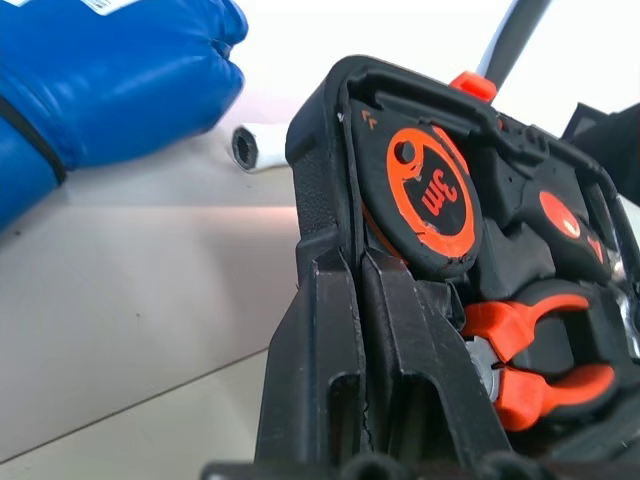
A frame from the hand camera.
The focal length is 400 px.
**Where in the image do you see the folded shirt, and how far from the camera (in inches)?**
I can't tell, because I don't see any folded shirt.

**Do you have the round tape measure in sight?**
Yes

